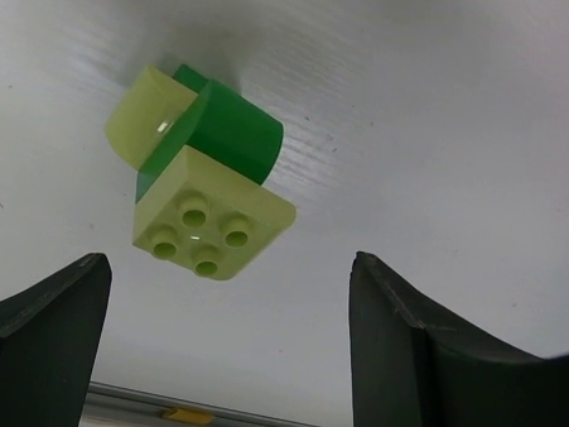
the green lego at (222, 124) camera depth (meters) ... 0.16
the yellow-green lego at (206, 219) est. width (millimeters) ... 41
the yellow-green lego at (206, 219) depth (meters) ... 0.15
